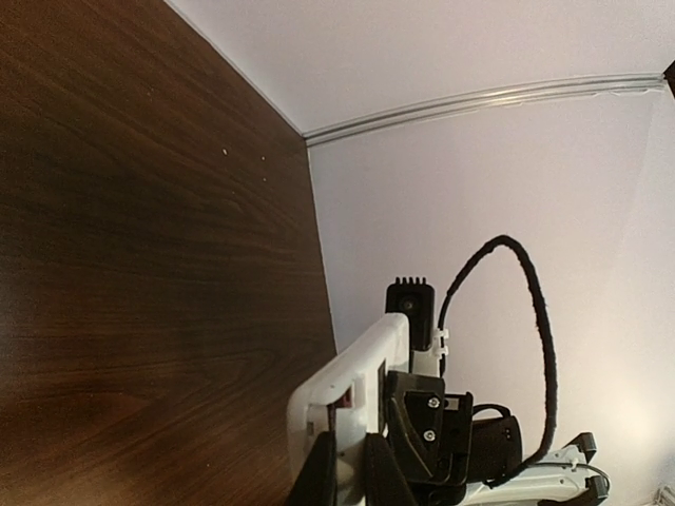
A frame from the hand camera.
Looking at this photo, is point x=452, y=75 farther from the camera than point x=277, y=331? Return a boolean.
True

How far into the scene is point x=283, y=260, counting from the camera in millimetres? Just the number.
530

camera to point x=262, y=214 distance pls
(in millimetres) Just the number.
489

What's the extra depth of point x=297, y=20 beyond point x=413, y=290 in millimetres? Just the number.
181

